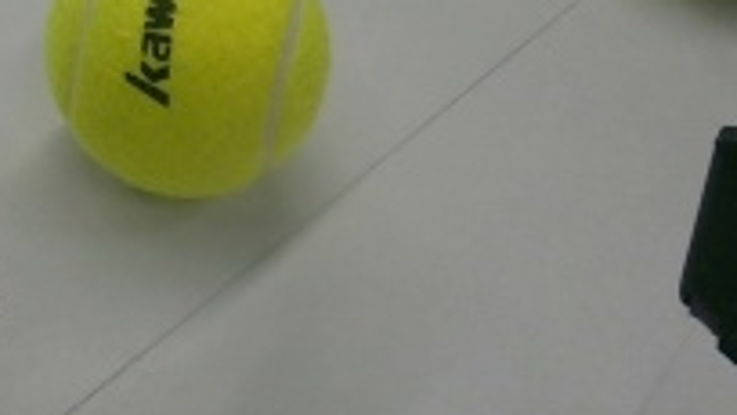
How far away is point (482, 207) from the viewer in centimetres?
22.0

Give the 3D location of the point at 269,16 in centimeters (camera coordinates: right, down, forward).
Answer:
(-2.1, -3.9, 15.9)

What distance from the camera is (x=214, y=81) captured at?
155mm

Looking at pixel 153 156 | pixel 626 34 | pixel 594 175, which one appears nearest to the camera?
pixel 153 156

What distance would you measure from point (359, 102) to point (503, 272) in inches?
2.58

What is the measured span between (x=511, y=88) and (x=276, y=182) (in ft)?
0.298

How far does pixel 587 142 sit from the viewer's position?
0.815 feet

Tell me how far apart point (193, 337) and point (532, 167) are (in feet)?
0.378

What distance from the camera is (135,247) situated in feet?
0.592

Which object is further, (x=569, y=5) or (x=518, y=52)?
(x=569, y=5)

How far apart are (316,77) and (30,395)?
0.091 meters

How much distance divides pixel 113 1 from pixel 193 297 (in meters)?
0.067

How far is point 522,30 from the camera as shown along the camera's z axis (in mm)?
277

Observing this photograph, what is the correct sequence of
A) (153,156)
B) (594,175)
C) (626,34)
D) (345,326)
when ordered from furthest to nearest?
(626,34) → (594,175) → (345,326) → (153,156)

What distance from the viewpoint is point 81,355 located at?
160 millimetres

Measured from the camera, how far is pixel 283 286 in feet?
0.609

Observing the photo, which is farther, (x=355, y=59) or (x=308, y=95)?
(x=355, y=59)

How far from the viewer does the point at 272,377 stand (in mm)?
170

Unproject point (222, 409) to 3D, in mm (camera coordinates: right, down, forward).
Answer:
(-31, 43, 162)

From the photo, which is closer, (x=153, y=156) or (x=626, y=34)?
(x=153, y=156)

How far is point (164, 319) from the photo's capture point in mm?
171

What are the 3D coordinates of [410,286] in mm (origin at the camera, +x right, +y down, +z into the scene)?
(10, 20, 196)

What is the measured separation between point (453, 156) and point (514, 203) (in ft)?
0.072
